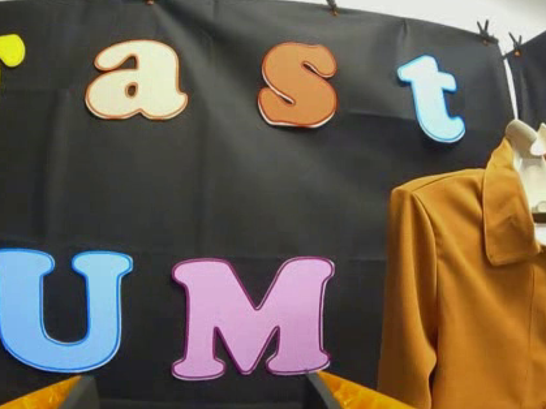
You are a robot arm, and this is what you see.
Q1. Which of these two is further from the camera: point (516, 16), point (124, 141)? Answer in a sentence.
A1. I'd go with point (516, 16).

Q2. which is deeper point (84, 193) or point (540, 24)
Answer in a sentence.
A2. Point (540, 24) is more distant.

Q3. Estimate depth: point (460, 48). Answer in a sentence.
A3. It's roughly 1207 mm from the lens.

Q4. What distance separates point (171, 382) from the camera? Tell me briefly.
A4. About 846 mm from the camera.

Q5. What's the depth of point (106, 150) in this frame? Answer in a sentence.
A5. It's about 912 mm away.

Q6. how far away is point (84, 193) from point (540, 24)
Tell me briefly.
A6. Just about 1869 mm.

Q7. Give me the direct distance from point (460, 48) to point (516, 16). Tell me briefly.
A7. About 520 mm.

